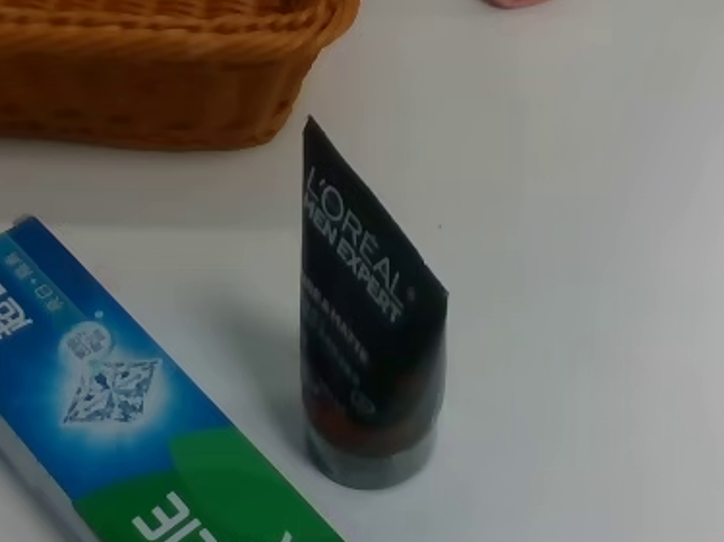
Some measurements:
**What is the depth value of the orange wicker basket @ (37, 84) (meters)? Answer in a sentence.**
I'd estimate 0.467 m.

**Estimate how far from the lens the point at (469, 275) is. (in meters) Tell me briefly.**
Looks like 0.474 m.

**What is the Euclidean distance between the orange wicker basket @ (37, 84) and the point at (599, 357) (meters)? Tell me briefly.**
Looks like 0.245 m.

